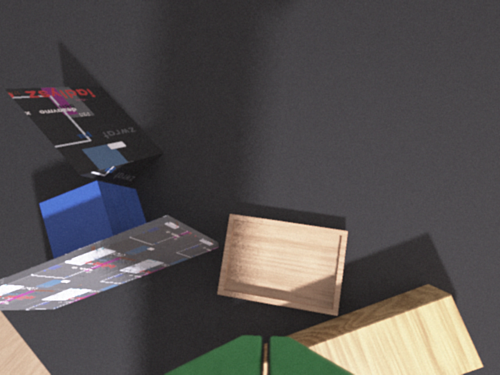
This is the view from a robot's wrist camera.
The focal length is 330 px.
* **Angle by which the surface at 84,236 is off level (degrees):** 0
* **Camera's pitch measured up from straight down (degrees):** 11
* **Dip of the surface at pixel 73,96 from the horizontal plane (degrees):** 58
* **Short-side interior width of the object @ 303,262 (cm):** 6
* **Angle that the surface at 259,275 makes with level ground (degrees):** 0
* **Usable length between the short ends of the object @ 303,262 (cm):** 10
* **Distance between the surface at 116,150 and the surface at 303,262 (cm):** 19
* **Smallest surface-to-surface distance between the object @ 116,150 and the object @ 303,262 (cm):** 9
